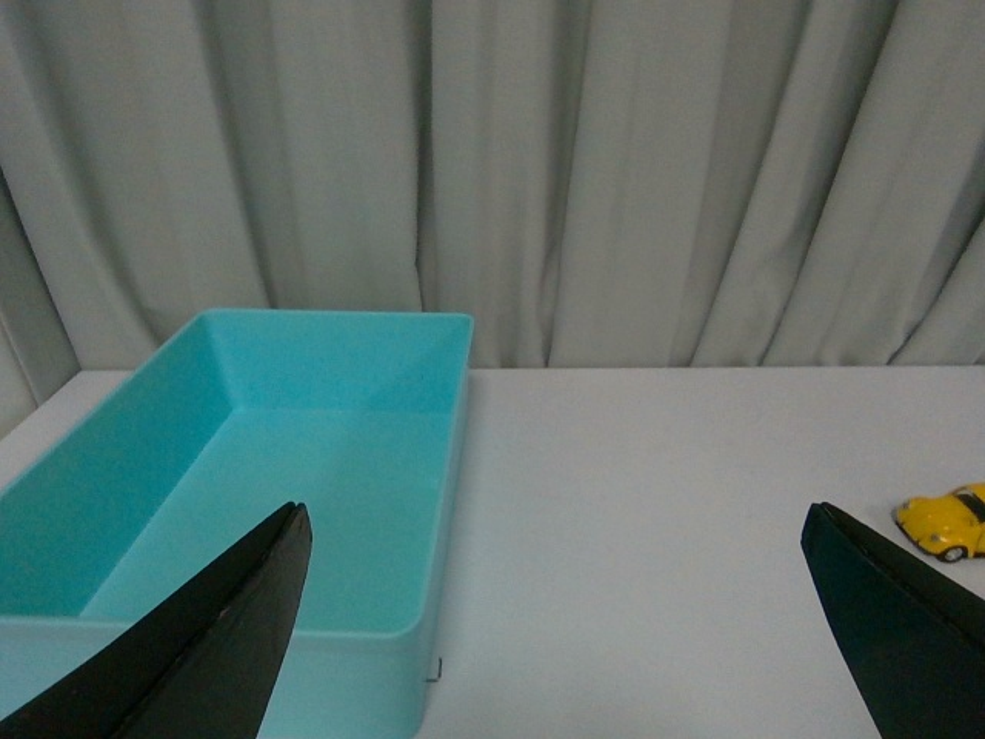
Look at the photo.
- claw alignment to the toy seen at x=945, y=524 (centimetres): 30.2 to the right and 22.5 down
- axial distance tip to the toy seen at x=945, y=524 (centimetres): 23.3
